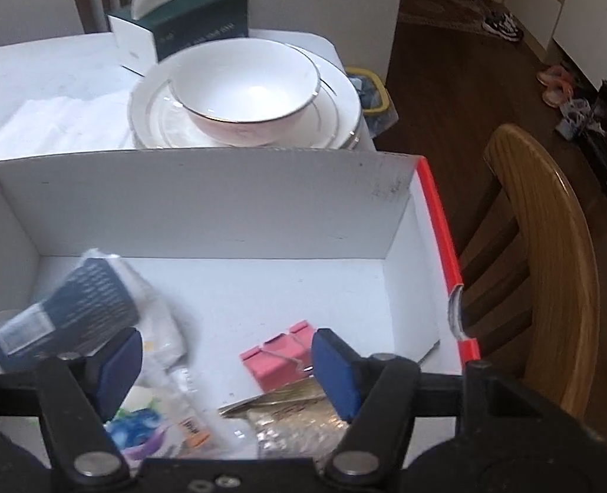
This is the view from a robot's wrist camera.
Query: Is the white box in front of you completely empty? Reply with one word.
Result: No
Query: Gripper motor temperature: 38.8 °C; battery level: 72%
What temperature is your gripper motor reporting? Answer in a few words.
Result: 38.8 °C
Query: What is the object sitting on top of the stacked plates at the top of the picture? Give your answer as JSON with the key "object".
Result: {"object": "bowl"}
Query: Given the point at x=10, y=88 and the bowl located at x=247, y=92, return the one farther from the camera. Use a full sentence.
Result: Of the point at x=10, y=88 and the bowl located at x=247, y=92, the one farther from the camera is the point at x=10, y=88.
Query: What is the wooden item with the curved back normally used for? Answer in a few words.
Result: Sitting on
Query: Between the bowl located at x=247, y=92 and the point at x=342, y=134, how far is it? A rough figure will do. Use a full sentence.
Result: The point at x=342, y=134 and the bowl located at x=247, y=92 sit about 86 mm from each other.
